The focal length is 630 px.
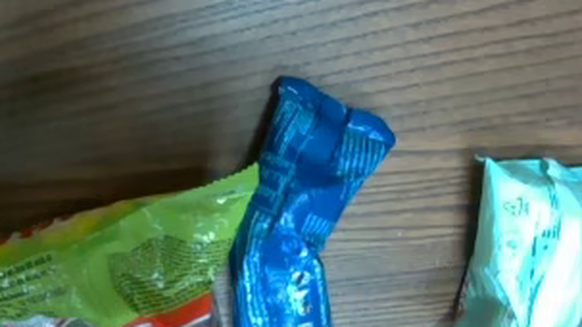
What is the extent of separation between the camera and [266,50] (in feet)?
0.962

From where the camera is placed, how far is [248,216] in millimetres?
283

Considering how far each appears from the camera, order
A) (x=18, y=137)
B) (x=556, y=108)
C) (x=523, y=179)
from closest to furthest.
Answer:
(x=18, y=137) → (x=523, y=179) → (x=556, y=108)

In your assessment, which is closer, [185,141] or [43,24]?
[43,24]

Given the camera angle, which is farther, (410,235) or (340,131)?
(410,235)

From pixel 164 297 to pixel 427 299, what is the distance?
0.147 meters

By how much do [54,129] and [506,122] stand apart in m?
0.224

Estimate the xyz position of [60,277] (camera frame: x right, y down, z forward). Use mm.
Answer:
(-93, 46, 247)

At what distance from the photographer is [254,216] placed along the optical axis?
0.923 feet

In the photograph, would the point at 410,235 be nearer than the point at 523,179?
No

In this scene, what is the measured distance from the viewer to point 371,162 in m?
0.292

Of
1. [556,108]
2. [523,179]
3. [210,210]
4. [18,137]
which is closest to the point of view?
[210,210]

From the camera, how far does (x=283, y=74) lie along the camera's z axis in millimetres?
298

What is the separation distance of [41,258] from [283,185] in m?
0.105

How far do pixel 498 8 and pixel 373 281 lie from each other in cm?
15.3

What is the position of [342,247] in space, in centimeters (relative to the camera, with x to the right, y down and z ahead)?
(2.6, 4.3, 33.1)

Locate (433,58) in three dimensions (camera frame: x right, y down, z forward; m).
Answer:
(0.069, -0.052, 0.310)

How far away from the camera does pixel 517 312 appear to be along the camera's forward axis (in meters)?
0.309

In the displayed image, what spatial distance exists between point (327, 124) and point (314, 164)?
0.021 meters

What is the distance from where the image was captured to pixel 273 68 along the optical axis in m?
0.297

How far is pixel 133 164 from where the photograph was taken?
0.298 m

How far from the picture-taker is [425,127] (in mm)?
320

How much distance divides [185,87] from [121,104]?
1.22 inches
